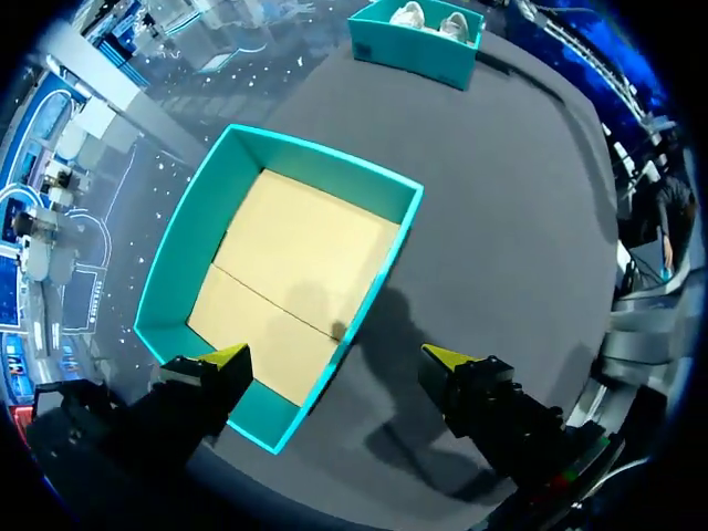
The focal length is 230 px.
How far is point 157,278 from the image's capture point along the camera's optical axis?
271mm

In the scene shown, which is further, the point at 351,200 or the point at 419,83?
the point at 419,83

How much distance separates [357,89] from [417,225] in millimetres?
355

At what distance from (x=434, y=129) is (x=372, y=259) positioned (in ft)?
0.988

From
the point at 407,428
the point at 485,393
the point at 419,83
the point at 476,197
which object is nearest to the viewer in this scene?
the point at 485,393

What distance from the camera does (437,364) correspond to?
3.69 inches

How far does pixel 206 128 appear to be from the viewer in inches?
18.06

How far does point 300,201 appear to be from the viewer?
1.282ft

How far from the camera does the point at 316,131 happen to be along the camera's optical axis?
0.419 meters

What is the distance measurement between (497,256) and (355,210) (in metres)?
0.263

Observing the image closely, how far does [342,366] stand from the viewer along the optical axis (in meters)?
0.355

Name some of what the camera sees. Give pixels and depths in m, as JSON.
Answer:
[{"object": "bare worktop", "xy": [498, 199], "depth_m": 0.365}, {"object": "empty box", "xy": [178, 245], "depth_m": 0.293}]

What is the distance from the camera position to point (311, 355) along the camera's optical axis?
354 mm

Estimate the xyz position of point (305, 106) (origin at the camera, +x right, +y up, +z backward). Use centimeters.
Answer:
(-9.2, 35.4, -43.3)

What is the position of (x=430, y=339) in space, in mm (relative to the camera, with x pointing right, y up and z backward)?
(135, -119, -347)

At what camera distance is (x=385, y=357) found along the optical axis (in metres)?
0.351

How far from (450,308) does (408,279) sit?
0.086m

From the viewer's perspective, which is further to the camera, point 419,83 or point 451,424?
point 419,83
